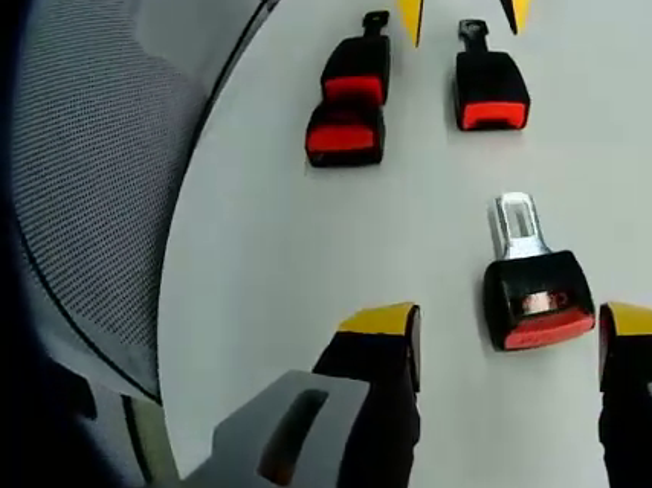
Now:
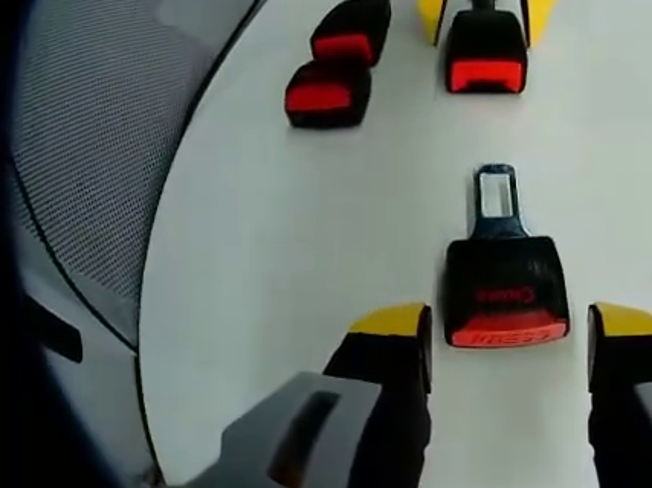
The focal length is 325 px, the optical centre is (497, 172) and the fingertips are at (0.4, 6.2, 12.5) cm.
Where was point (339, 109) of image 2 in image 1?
[362, 149]
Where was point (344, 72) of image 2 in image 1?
[361, 113]
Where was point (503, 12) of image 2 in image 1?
[497, 53]
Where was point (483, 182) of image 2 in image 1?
[505, 210]
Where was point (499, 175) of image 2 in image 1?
[517, 202]
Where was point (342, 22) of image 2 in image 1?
[350, 62]
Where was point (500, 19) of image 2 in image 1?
[496, 60]
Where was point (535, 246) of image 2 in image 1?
[558, 259]
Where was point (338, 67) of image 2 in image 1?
[354, 109]
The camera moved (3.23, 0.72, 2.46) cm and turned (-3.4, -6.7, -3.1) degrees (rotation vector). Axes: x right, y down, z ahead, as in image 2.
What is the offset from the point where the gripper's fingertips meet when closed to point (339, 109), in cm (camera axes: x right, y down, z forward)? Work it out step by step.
In image 1: (362, 149)
Lens distortion: too large to triangulate
Estimated depth ≈ 16.9 cm
Right of the camera ≈ -9.1 cm
Down from the camera ≈ -3.6 cm
From the fingertips = (right, down, depth) − fingertips = (-9.1, -3.6, 16.9) − (0.4, 6.2, 12.5) = (-9.5, -9.8, 4.4) cm
If I closed now, would that point be between the fingertips? no
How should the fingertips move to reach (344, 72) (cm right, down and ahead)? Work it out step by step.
In image 1: (361, 113)
Lens distortion: too large to triangulate
Estimated depth ≈ 17.2 cm
Right of the camera ≈ -9.1 cm
Down from the camera ≈ -6.0 cm
From the fingertips = (right, down, depth) − fingertips = (-9.1, -6.0, 17.2) − (0.4, 6.2, 12.5) = (-9.5, -12.2, 4.7) cm
If I closed now, would that point be between the fingertips? no
